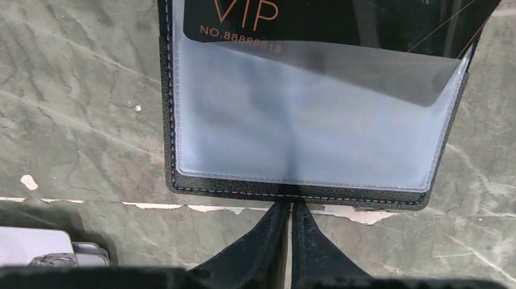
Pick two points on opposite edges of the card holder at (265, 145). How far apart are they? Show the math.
Physical size ≈ 10.1 cm
Opposite edges: (160, 74), (442, 148)
Size in pixels = sqrt((442 - 160)^2 + (148 - 74)^2) = 292 px
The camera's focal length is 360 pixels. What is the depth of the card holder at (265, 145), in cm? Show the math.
Distance = focal length * physical size / size in pixels = 360 * 10.1 / 292 = 12.5 cm
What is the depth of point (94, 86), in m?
0.127
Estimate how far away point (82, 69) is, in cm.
12.4
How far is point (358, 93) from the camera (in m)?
0.120
